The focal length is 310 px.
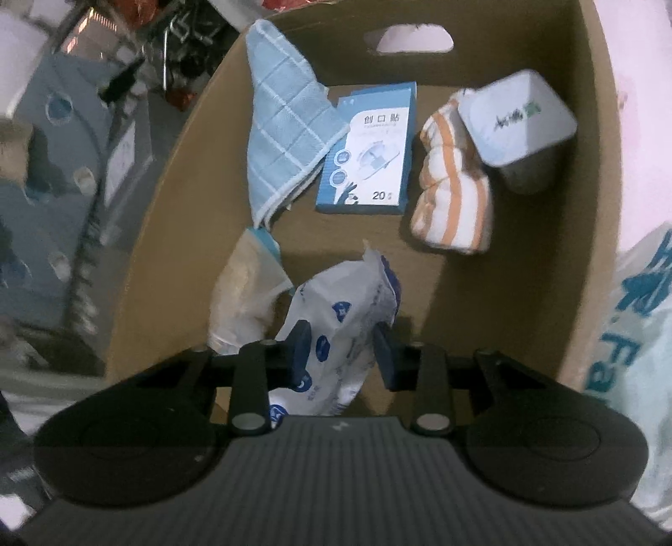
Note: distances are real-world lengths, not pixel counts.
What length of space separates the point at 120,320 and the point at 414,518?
25.0cm

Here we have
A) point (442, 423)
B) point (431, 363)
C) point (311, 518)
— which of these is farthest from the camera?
point (431, 363)

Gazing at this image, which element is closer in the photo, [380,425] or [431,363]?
[380,425]

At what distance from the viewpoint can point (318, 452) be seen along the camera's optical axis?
4.9 centimetres

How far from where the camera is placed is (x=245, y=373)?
0.255 ft

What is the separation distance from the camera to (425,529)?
3.3cm

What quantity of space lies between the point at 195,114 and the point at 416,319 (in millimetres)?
249

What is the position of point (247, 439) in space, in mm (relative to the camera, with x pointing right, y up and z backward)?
(-18, -34, -53)

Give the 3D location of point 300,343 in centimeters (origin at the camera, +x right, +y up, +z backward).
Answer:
(-1.5, -2.9, -11.1)

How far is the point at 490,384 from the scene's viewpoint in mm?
69

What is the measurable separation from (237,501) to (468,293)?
19.1 centimetres

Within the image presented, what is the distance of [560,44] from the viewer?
133mm

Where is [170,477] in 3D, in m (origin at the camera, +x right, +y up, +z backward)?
(-0.030, -0.037, -0.039)

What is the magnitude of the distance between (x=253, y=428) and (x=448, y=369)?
5.5cm

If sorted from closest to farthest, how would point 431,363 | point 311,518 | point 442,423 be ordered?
1. point 311,518
2. point 442,423
3. point 431,363

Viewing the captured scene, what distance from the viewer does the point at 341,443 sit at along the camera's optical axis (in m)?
0.052

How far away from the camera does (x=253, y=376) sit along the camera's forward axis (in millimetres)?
77

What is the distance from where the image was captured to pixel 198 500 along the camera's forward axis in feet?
0.118

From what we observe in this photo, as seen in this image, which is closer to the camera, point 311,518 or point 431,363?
point 311,518

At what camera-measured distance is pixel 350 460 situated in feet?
0.154

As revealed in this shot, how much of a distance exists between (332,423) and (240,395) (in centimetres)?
2.4

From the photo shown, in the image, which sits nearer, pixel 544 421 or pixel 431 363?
pixel 544 421
